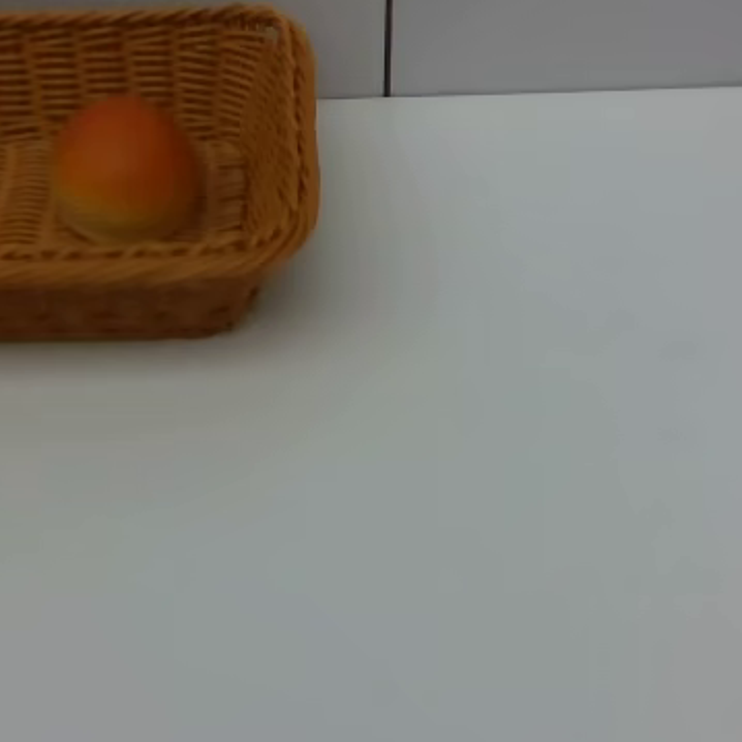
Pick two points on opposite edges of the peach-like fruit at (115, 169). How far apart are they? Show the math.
Actual size ~ 6.5 cm
Endpoints: (52, 169), (199, 169)
Size in pixels = 199 - 52 = 147 px
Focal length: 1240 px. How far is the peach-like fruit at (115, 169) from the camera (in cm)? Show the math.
Depth = focal length * actual size / size in pixels = 1240 * 6.5 / 147 = 54.8 cm
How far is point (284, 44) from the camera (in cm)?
59.6
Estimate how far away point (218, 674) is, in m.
0.424
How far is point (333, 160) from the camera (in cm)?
63.6
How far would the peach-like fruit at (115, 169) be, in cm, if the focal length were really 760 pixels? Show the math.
Depth = focal length * actual size / size in pixels = 760 * 6.5 / 147 = 33.6 cm
